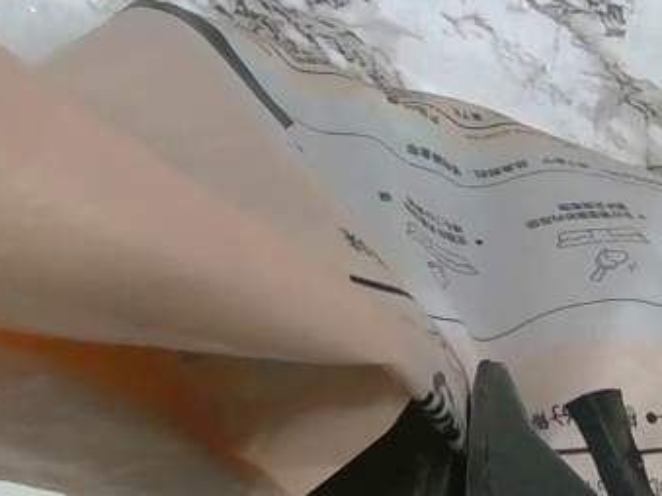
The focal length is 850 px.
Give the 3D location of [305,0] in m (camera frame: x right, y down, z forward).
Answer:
(-0.006, -0.076, 0.268)

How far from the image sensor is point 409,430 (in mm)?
107

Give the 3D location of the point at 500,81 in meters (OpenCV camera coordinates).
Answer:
(0.059, -0.058, 0.291)

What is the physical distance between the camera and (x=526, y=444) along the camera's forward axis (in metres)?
0.099

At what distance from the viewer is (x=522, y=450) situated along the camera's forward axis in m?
0.097

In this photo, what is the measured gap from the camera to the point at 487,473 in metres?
0.091

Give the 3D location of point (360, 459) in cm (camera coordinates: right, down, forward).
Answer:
(0.4, 2.4, 9.8)

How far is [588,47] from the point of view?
297 millimetres

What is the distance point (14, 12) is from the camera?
0.249m

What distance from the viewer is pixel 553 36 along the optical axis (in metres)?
0.293

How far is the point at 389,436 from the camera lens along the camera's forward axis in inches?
4.15

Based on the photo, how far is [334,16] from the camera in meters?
0.271

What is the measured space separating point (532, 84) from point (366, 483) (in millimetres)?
230
